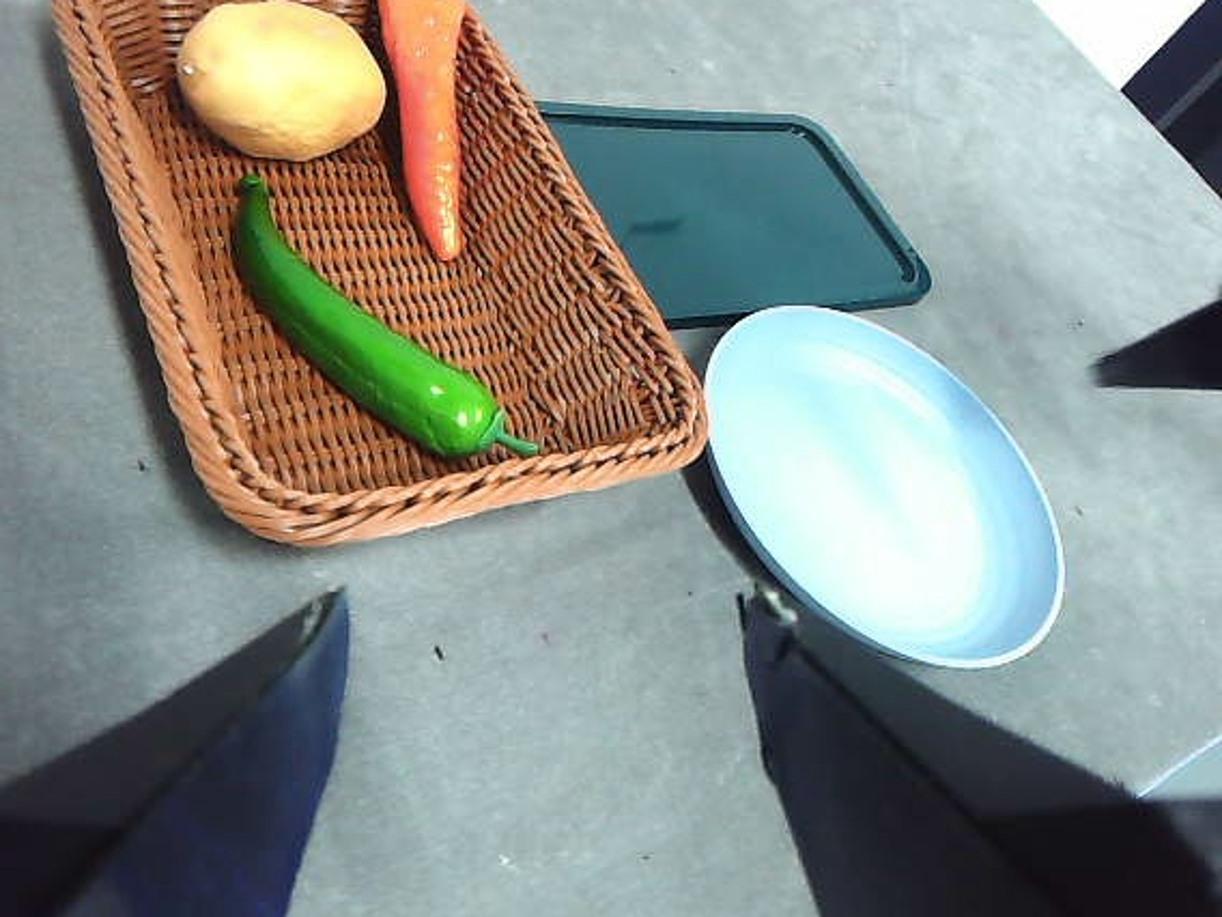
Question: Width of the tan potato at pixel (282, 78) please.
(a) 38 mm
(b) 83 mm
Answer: b

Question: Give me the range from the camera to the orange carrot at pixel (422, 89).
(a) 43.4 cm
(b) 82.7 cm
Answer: a

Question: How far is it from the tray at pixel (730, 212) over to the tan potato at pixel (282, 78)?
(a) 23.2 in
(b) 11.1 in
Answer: b

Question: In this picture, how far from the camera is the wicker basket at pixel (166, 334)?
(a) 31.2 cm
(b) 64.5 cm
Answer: a

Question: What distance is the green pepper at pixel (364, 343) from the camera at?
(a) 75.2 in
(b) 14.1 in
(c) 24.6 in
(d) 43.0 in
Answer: b

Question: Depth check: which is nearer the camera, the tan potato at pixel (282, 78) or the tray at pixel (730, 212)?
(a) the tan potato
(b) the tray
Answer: a

